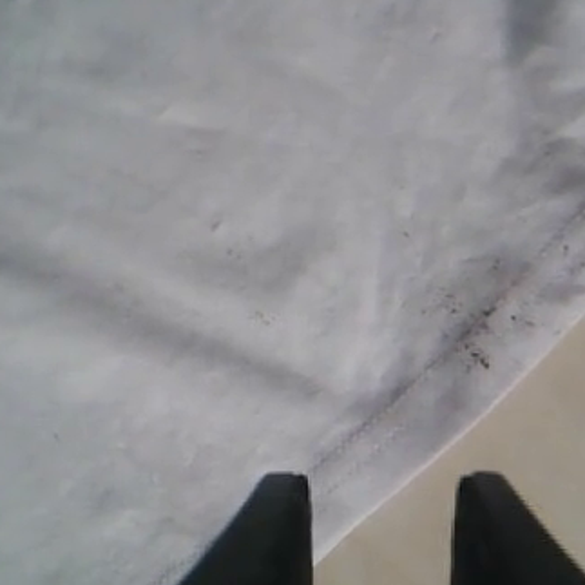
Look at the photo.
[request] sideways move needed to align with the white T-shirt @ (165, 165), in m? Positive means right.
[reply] -0.055
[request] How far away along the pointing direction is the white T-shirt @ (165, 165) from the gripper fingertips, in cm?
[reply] 12.7
